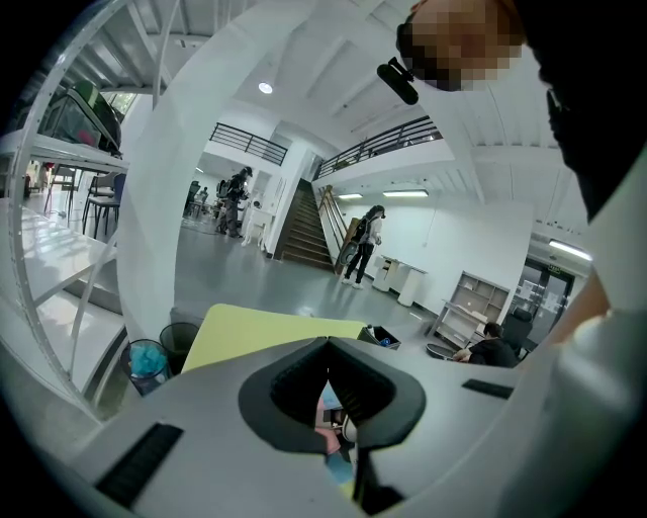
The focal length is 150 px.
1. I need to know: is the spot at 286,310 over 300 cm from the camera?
no
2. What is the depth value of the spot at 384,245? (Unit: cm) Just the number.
373.4
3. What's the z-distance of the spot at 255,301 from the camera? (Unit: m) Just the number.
1.177
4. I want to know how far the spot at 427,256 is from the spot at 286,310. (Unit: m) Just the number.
2.926
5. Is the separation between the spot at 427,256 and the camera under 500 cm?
yes
